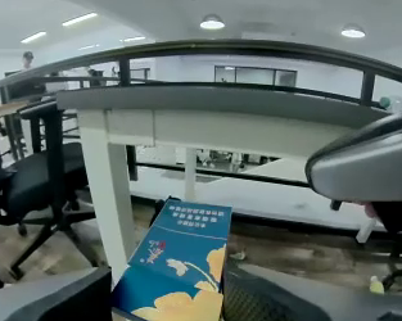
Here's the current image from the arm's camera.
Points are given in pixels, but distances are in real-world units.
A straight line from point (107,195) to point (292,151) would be 10.5 in long.
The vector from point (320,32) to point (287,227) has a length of 276.6 in.
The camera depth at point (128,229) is 13.0 in.
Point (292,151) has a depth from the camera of 8.5 in.
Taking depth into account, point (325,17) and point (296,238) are 253.2 in apart.
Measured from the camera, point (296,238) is 42.7 in away.
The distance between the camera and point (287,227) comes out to 45.2 in.
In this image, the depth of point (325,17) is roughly 177.7 in.
